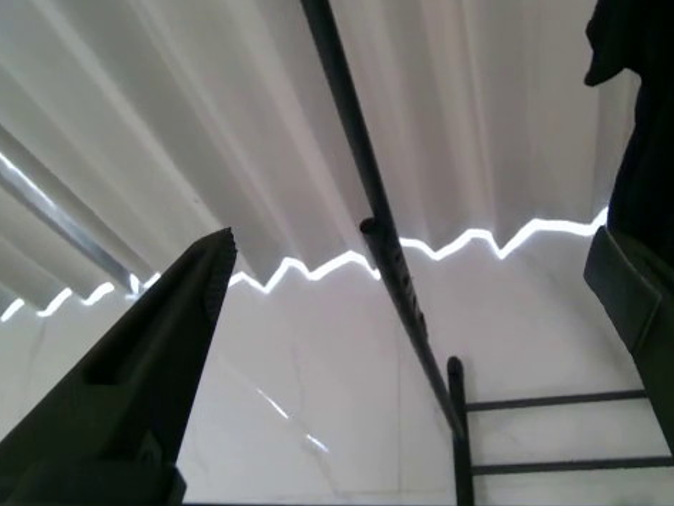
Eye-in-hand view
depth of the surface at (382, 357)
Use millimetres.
It's about 1228 mm away.
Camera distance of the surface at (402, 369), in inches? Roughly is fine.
Roughly 47 in from the viewpoint.
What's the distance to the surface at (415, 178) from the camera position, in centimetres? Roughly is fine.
128 cm.
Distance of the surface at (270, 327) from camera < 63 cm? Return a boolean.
False
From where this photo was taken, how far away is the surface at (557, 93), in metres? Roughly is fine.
Somewhere near 1.05 m.
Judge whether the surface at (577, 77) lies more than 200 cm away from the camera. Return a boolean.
False
